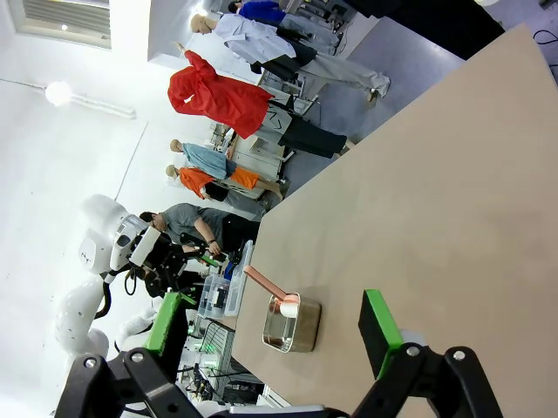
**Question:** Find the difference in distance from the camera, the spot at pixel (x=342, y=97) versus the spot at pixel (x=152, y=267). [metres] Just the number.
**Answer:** 2.526

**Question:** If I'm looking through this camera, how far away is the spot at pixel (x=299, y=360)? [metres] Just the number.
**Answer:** 0.642

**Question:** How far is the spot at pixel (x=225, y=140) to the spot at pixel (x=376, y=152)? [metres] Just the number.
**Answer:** 3.383

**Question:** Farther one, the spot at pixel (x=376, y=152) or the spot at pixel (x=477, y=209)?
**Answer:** spot at pixel (x=376, y=152)

